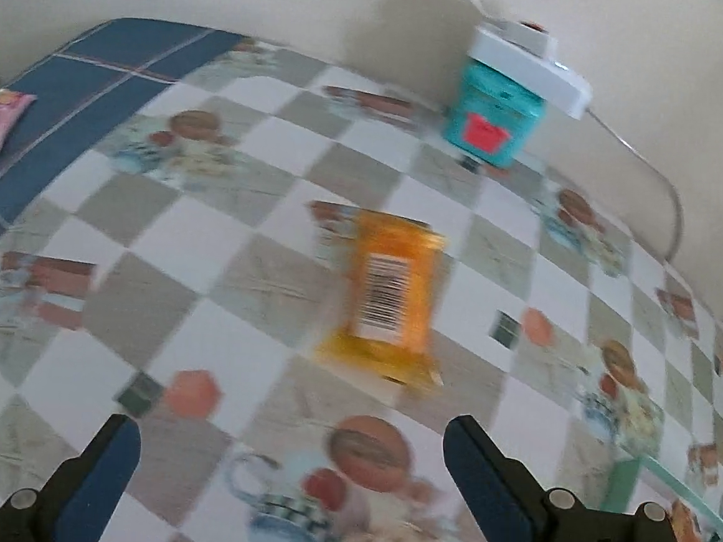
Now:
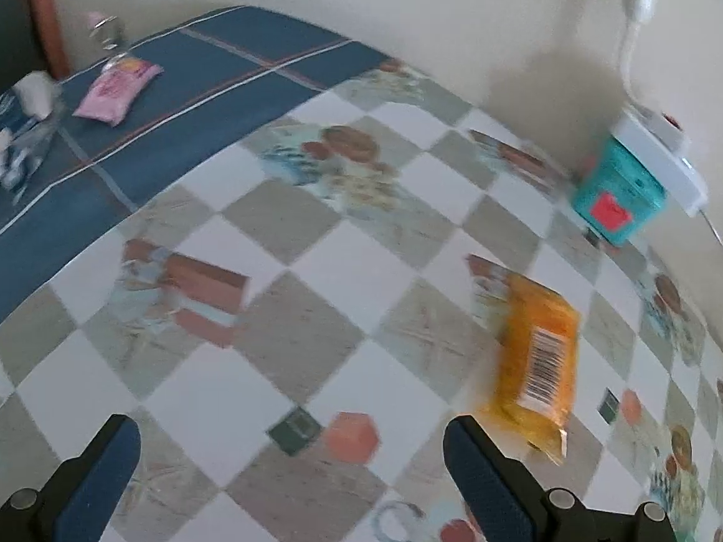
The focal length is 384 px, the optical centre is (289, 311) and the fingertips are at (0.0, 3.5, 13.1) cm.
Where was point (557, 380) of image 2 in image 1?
[402, 304]
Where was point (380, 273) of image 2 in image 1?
[214, 236]
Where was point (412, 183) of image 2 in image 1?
[252, 148]
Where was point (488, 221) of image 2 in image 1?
[337, 167]
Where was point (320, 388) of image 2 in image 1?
[158, 352]
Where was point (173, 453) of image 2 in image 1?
[43, 430]
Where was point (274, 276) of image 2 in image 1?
[116, 259]
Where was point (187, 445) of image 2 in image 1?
[53, 421]
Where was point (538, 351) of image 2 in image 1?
[374, 277]
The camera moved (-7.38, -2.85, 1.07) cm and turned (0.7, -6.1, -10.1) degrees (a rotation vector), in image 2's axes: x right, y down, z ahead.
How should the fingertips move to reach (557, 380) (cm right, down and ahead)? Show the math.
Match in image 1: (402, 304)
Lens distortion: too large to triangulate
Depth ≈ 17.7 cm
Right of the camera ≈ 15.3 cm
Down from the camera ≈ 3.9 cm
Offset = (right, down, depth) - fingertips = (15.3, 3.9, 17.7) - (0.0, 3.5, 13.1) = (15.3, 0.4, 4.6) cm
If I closed now, would that point be between the fingertips? no
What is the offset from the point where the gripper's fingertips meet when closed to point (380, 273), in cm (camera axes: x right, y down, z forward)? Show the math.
Match in image 1: (214, 236)
Lens distortion: small
Corrected for the turn = (214, 236) rotated by (-0.7, 6.1, 10.1) degrees = (269, 234)
Parallax in x = 269 - 380 = -111 px
Pixels from centre = 269 - 289 = -20 px
Depth = (focal length · move right - pixels from centre · move ahead) / parallax = (384 · (-7.38) - (-20) · 1.07) / (-111) = (-2833.92 - (-21.4)) / (-111) = -2812.52 / (-111) = 25.3 cm
Right of the camera = (x - centre x) · depth / focal length = (380 - 289) · 25.3 / 384 = 6.0 cm
Down from the camera = (y - centre y) · depth / focal length = (273 - 311) · 25.3 / 384 = -2.5 cm
Offset = (right, down, depth) - fingertips = (6.0, -2.5, 25.3) - (0.0, 3.5, 13.1) = (6.0, -6.0, 12.2) cm
If I closed now, would that point be between the fingertips? no
